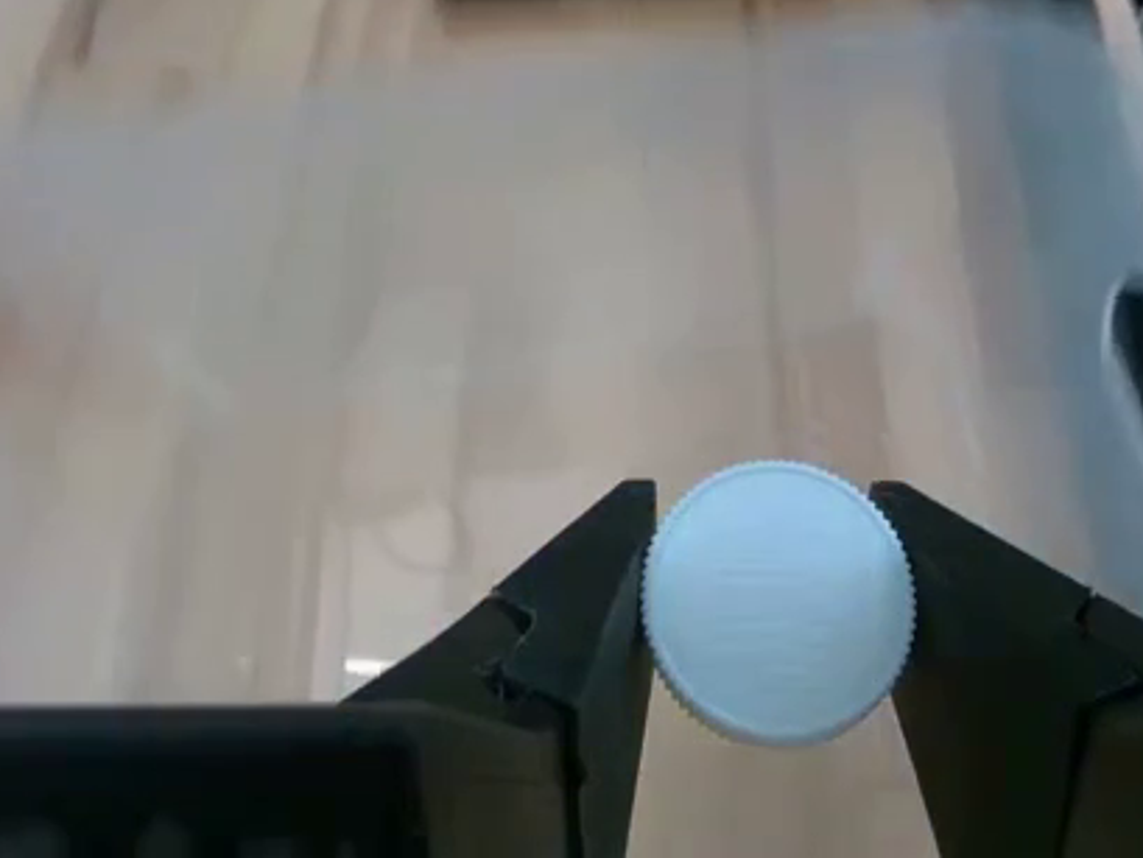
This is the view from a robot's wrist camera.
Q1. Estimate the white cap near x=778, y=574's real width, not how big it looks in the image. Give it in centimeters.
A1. approximately 2.5 cm

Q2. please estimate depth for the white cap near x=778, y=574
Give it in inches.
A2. approximately 3.3 in

